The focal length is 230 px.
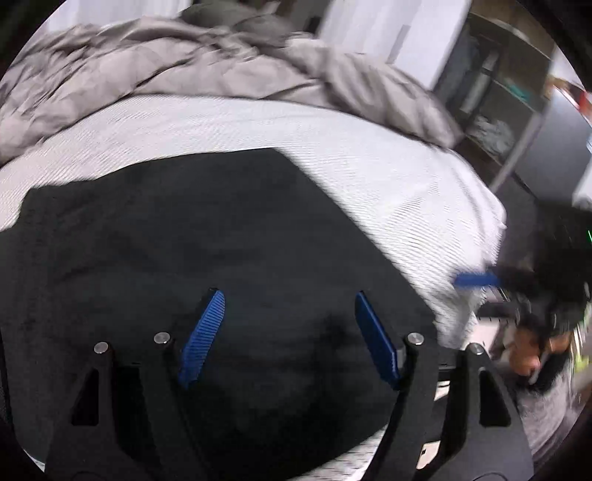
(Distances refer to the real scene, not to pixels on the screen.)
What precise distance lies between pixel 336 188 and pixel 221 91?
0.414 meters

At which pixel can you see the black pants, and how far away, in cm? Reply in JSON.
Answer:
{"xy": [192, 252], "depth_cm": 17.9}

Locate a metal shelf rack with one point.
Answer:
[496,111]

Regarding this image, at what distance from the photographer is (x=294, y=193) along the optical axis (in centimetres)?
26.7

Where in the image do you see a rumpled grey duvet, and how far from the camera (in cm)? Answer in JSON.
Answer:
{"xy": [185, 70], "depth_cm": 44.8}

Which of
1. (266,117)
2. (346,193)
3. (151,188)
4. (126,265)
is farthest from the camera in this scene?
(266,117)

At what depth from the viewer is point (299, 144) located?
41.8cm

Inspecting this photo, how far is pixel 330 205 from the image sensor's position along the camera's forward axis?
0.269m

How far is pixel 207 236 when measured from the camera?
0.193m

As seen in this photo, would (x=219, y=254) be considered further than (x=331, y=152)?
No

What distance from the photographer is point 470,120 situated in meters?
1.459

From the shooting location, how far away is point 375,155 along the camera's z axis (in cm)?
48.0

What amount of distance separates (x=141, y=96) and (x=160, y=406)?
66.2 cm

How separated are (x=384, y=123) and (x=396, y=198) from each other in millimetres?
436

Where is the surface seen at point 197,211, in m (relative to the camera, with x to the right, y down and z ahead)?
(-0.090, -0.024, 0.210)

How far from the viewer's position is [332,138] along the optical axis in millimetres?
477

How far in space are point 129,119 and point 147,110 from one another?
0.182ft

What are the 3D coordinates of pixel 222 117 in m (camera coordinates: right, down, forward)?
(-0.142, -0.249, 0.422)

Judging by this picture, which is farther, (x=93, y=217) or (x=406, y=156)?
(x=406, y=156)

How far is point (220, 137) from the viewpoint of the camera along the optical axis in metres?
0.365

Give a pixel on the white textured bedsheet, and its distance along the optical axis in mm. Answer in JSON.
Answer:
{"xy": [333, 141], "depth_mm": 469}
